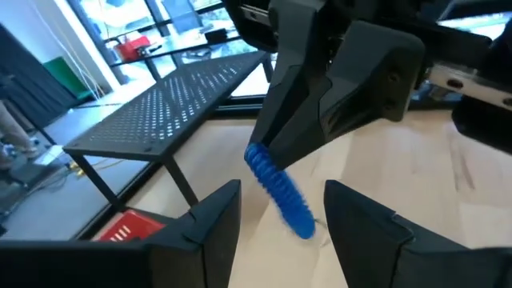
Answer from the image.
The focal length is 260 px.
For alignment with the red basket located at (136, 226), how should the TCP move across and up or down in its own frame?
Left by 19.1 centimetres; down by 18.6 centimetres
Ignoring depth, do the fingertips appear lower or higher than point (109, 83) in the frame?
Lower
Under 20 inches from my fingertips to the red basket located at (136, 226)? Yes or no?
Yes
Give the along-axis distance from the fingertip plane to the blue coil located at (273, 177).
Approx. 0.7 centimetres
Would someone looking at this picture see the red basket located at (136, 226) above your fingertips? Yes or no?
No
